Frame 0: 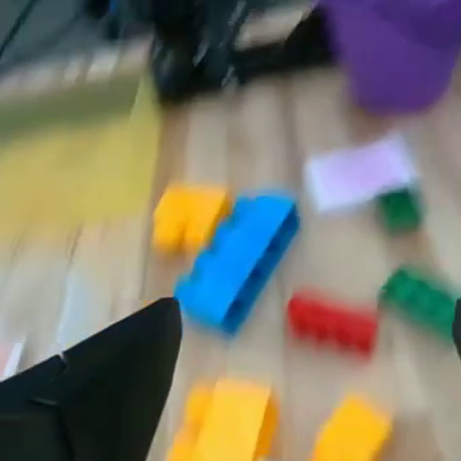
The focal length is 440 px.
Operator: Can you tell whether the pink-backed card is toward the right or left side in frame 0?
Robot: right
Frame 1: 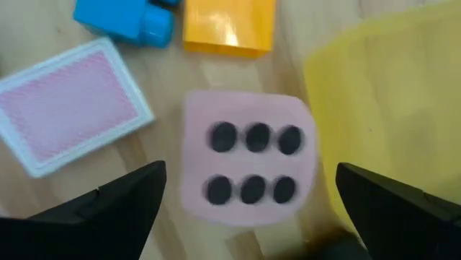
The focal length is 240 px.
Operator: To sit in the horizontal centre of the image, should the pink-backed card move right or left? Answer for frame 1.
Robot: right
